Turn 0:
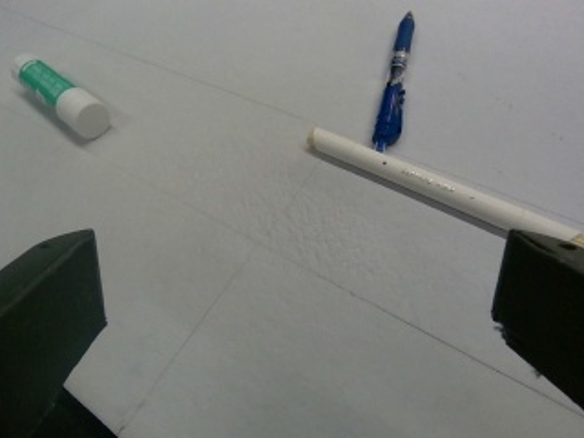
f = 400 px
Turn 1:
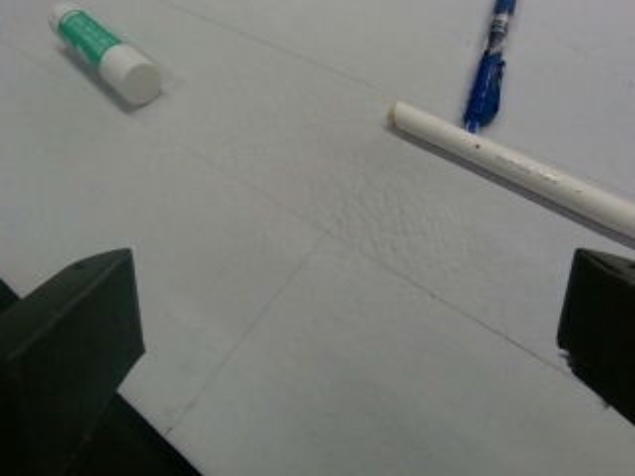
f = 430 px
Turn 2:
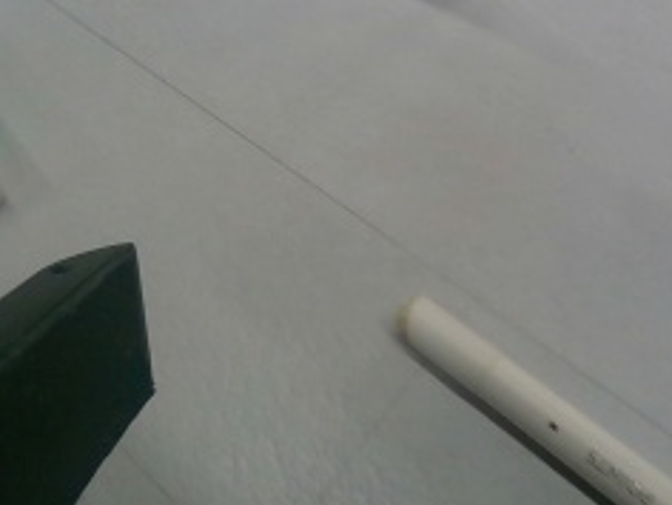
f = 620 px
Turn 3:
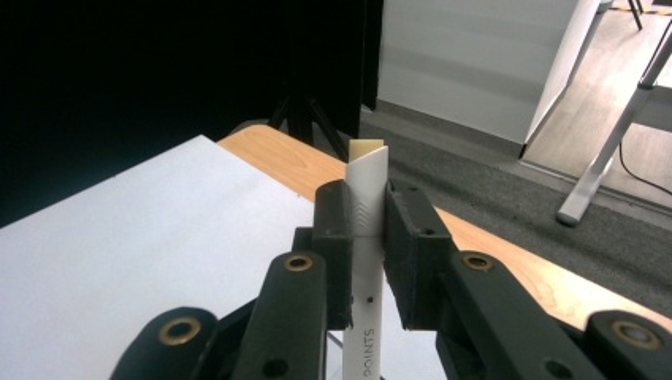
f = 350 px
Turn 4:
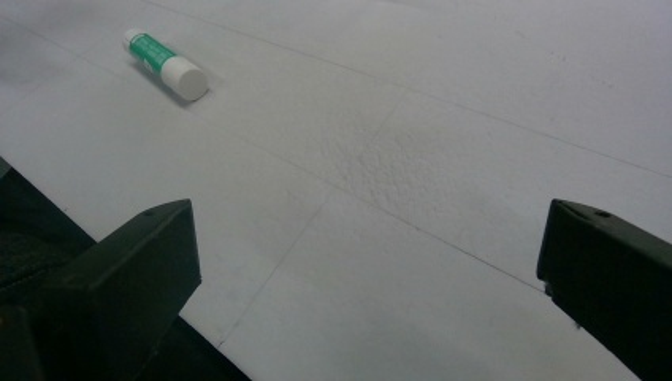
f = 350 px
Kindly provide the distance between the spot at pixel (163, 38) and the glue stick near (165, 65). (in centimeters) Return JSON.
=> {"result_cm": 8.7}
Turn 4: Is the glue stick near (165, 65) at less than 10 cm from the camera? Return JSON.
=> {"result": false}
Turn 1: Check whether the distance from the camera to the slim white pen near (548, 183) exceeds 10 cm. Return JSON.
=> {"result": true}
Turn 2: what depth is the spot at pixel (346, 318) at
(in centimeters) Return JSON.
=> {"result_cm": 18.1}
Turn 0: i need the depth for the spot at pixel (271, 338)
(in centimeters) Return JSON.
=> {"result_cm": 18.5}
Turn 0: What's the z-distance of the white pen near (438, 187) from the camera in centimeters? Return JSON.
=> {"result_cm": 22.0}
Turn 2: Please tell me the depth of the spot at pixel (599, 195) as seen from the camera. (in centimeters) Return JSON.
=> {"result_cm": 18.6}
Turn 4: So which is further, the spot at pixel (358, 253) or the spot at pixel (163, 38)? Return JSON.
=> {"result": "spot at pixel (163, 38)"}
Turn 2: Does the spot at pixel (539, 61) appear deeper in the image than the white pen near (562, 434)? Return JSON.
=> {"result": true}
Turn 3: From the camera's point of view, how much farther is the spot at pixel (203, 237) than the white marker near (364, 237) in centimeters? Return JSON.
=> {"result_cm": 24.5}
